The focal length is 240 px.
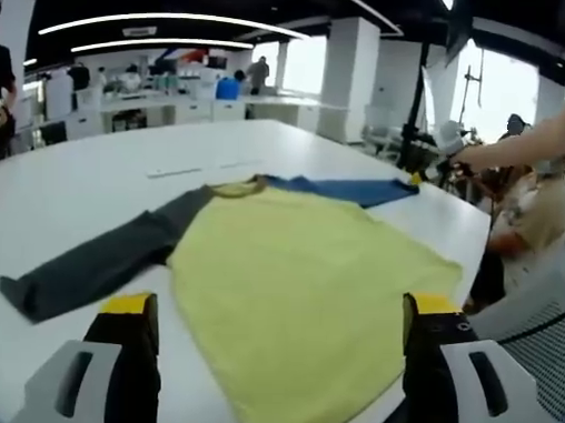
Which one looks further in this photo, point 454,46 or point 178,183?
point 454,46

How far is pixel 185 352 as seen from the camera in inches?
6.76

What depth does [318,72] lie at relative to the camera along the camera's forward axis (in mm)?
4758

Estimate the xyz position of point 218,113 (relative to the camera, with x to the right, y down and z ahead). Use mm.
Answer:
(-679, -1032, 2293)

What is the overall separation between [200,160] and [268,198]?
0.26 meters

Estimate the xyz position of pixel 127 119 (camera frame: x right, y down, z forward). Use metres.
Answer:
(-3.062, -1.773, 3.662)

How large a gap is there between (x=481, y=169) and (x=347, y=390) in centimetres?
50.0

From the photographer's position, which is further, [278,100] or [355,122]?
[355,122]

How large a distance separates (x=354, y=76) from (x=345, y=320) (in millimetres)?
4497

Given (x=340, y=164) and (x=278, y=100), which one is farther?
(x=278, y=100)

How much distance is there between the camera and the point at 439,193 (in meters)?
0.59

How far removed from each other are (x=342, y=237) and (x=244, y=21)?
5.74 m

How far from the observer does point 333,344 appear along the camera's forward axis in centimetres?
19.9

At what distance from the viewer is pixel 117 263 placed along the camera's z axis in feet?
0.79

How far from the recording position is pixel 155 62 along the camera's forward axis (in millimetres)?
4512

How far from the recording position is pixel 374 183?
1.900 ft

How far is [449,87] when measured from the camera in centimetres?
320.0
